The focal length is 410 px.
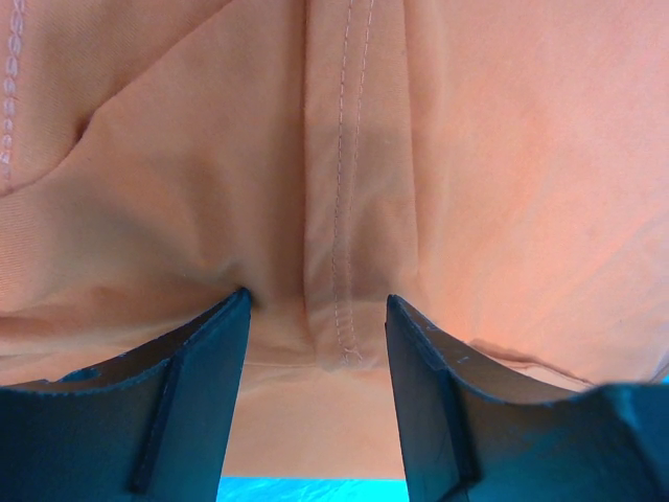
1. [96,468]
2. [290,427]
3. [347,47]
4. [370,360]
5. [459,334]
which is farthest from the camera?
[459,334]

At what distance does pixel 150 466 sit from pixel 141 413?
0.01 m

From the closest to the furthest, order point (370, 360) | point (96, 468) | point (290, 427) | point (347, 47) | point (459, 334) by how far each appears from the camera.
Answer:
point (96, 468)
point (347, 47)
point (370, 360)
point (290, 427)
point (459, 334)

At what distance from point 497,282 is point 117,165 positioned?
0.19 m

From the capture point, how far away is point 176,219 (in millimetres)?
126

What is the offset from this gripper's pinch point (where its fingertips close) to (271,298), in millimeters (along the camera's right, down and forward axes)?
(-18, 0, 8)

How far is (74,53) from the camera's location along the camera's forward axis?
0.316 feet

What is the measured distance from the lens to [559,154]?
0.19 m

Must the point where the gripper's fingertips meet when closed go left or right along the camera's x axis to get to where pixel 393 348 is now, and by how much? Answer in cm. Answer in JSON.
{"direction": "right", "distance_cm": 2.6}

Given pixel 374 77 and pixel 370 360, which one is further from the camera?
pixel 370 360

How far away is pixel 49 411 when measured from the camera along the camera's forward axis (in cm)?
4.7

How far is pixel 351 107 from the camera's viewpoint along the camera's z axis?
5.15 inches

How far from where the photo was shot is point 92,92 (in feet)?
0.33

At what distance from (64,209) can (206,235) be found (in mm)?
40

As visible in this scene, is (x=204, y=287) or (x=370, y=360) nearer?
(x=204, y=287)

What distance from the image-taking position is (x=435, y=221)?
0.574 ft

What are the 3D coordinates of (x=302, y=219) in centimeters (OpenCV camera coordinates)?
(-1.1, -1.2, 14.6)

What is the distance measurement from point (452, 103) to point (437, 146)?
0.02 meters

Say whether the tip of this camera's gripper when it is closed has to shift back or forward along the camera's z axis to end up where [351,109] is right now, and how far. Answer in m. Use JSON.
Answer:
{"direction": "back", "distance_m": 0.018}

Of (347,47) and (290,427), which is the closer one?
(347,47)

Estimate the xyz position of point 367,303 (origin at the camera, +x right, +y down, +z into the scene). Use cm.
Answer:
(1.4, 2.1, 17.0)

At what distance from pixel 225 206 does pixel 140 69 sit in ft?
0.15

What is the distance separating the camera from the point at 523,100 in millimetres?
161

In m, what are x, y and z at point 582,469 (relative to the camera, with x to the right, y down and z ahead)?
(0.024, 0.020, 0.038)

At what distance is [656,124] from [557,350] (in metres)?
0.16

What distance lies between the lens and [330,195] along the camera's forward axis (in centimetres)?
14.3

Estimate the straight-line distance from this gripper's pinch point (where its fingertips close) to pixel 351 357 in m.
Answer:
0.04
